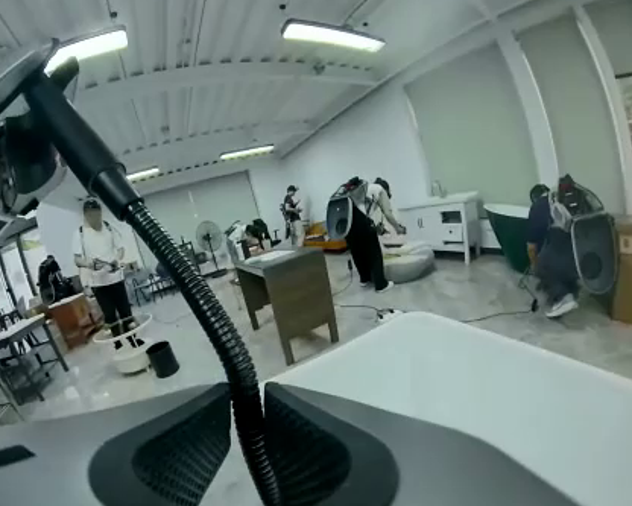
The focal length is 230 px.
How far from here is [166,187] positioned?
3.985 meters

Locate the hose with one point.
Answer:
[246,426]

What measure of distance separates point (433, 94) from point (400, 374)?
3.722 m

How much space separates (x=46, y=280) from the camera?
2130 mm

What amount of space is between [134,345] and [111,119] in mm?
2792

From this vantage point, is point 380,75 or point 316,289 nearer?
point 316,289

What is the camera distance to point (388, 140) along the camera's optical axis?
376.2 cm

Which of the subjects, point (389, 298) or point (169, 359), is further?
point (389, 298)

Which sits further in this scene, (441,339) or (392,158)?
(392,158)

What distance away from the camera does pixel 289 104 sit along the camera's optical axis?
3.623m

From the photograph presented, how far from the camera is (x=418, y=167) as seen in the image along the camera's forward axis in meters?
3.534

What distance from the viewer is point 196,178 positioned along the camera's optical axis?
14.113 ft

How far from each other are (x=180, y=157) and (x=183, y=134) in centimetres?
74.5

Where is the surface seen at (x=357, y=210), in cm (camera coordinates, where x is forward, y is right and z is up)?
(241.6, 43.1, 43.3)

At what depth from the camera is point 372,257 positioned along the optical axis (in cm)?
253.8

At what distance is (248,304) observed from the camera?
6.777 feet

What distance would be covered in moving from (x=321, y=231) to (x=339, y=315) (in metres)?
3.166

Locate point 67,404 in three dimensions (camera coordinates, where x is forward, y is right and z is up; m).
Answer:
(0.990, -2.097, -1.349)
